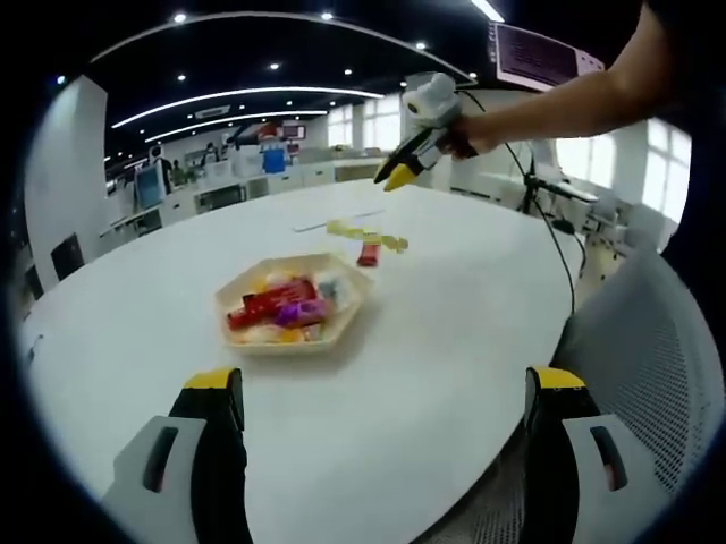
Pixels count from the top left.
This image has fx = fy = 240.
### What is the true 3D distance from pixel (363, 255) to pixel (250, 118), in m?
7.34 metres

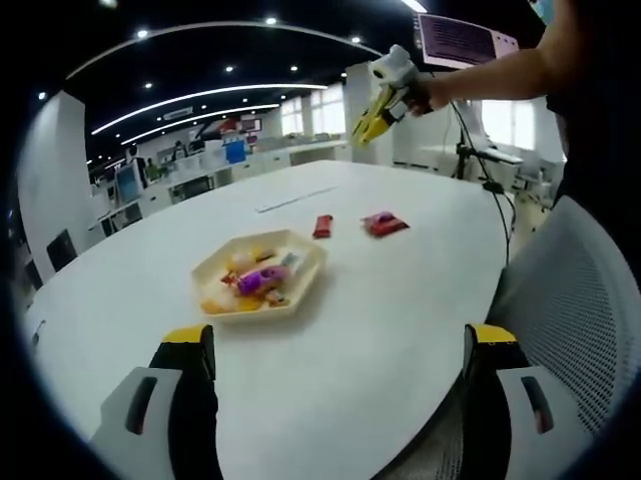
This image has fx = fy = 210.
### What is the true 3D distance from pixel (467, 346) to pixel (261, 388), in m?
0.18 metres

